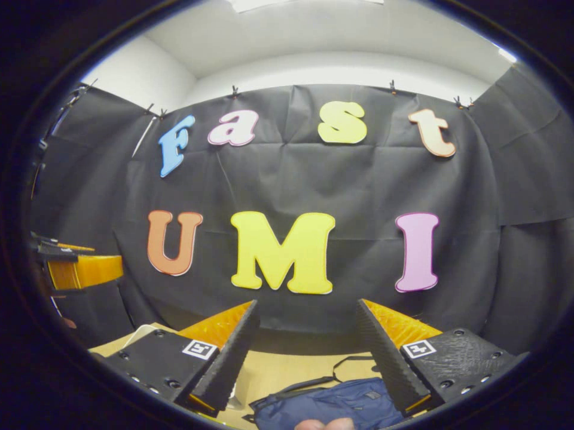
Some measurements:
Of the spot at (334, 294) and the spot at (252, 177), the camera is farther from the spot at (252, 177).
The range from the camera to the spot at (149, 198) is thirty-two inches.
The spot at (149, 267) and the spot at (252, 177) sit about twenty-seven inches from each other.
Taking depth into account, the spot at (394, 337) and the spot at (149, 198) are forty-two inches apart.
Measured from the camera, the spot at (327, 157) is twenty-six inches away.
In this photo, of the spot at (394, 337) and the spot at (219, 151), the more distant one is the spot at (219, 151).
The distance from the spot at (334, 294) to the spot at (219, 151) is thirty inches.
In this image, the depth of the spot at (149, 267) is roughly twenty-nine inches.
